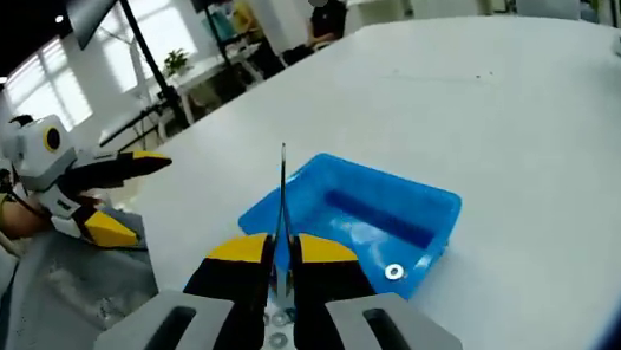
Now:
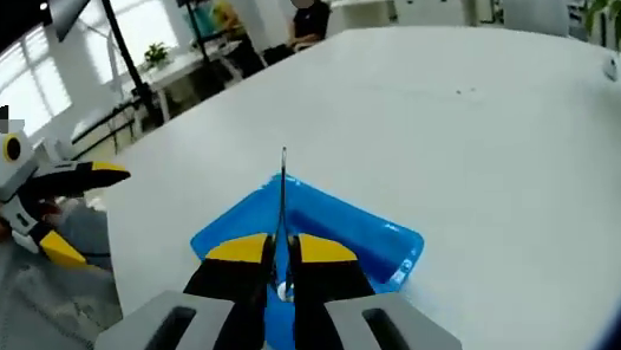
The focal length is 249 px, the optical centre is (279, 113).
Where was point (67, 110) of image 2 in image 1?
[89, 119]
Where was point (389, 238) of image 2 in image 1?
[428, 203]
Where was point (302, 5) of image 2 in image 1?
[319, 4]
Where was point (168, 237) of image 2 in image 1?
[207, 226]
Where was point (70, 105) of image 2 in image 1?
[91, 114]
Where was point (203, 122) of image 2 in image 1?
[232, 119]
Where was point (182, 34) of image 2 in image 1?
[201, 40]
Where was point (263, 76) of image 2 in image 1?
[285, 75]
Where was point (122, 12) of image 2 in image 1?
[141, 19]
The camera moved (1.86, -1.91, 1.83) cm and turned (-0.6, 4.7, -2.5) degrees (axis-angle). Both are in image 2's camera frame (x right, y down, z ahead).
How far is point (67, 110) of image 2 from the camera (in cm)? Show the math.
Same point in image 1: (89, 119)
Lens distortion: too large to triangulate
Estimated depth ≈ 300.6 cm
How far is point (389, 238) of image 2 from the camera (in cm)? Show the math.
Same point in image 1: (428, 203)
Lens distortion: too large to triangulate
Estimated depth ≈ 15.9 cm
